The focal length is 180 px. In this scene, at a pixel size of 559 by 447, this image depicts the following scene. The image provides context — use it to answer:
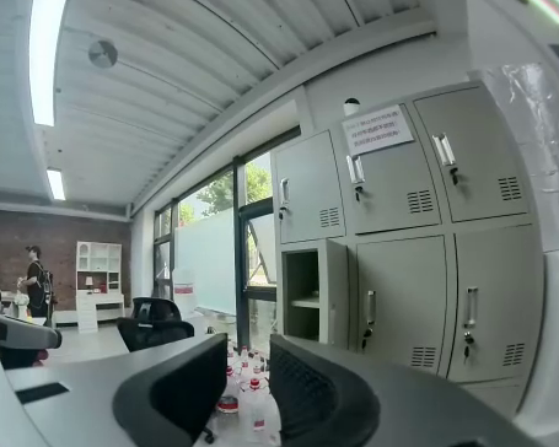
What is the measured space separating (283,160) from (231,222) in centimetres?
147.2

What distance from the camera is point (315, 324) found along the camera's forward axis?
88.9 centimetres

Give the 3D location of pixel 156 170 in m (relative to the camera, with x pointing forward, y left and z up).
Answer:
(2.649, 1.991, 0.947)

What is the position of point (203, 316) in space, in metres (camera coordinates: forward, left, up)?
(1.603, 0.748, -0.925)

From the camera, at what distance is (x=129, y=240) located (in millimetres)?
3629

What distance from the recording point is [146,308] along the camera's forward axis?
2.629 ft

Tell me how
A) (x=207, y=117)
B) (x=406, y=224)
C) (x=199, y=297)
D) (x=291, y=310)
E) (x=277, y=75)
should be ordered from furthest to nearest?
(x=199, y=297) > (x=207, y=117) > (x=277, y=75) > (x=291, y=310) > (x=406, y=224)

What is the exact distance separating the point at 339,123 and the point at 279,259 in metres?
0.586

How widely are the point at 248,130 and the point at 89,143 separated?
2.082 meters

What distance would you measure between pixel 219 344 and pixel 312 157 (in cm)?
74.7

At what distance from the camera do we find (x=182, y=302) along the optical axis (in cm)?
155.4

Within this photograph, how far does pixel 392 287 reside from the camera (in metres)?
0.507

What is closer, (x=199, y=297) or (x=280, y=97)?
(x=280, y=97)

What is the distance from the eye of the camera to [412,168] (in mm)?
528

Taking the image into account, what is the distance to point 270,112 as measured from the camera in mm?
1558

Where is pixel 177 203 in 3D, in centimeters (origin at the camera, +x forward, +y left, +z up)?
(309.1, 184.7, 41.2)

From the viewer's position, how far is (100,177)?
234.3 cm

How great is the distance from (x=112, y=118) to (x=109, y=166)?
1168mm

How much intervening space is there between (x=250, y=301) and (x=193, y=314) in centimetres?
60.4

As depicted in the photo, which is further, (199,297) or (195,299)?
(199,297)

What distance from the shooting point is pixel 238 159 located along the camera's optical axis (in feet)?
7.037

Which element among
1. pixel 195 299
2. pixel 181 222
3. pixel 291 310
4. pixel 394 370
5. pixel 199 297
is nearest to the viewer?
pixel 394 370
